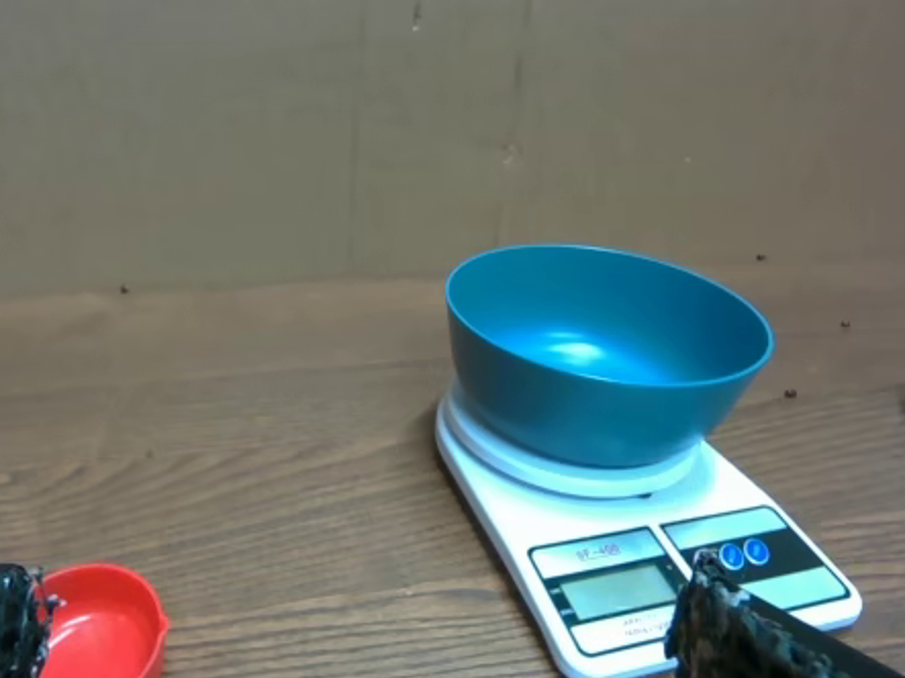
width across the blue bowl at (x=611, y=348):
13.5 centimeters
farthest of the blue bowl at (x=611, y=348) and the white scale at (x=597, y=531):
the blue bowl
